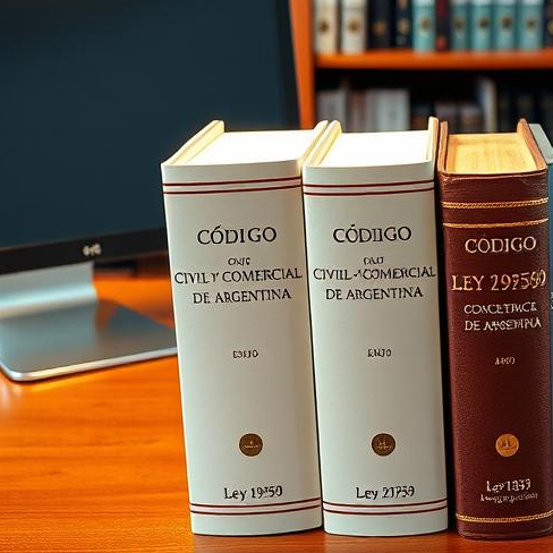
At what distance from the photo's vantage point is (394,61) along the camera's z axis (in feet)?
7.96

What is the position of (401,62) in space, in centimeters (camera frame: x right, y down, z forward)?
(25, -43, 242)

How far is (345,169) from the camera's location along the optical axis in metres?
0.85

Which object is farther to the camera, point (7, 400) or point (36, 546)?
point (7, 400)

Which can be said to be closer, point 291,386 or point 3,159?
point 291,386

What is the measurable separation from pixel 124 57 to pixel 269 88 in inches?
6.7

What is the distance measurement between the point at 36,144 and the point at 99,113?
7cm

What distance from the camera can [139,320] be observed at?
141 centimetres

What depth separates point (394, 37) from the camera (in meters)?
2.48

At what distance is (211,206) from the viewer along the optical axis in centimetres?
87

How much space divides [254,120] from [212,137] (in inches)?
16.0

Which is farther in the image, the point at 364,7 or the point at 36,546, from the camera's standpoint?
the point at 364,7

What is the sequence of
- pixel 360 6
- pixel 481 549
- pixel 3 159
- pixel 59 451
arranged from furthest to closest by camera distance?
pixel 360 6 > pixel 3 159 > pixel 59 451 > pixel 481 549

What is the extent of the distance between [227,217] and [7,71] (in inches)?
20.4

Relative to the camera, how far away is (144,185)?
4.49 feet

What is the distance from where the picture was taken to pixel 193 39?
136 centimetres

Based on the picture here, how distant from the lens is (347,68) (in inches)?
103

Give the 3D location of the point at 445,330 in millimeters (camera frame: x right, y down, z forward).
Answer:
(121, 38, 877)

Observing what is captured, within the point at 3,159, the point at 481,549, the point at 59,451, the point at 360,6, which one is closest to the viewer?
the point at 481,549

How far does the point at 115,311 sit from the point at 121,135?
0.22m

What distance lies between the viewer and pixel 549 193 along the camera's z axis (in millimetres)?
861

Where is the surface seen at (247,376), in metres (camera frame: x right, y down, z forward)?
(-0.02, 0.07, 0.90)

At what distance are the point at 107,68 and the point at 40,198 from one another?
16cm
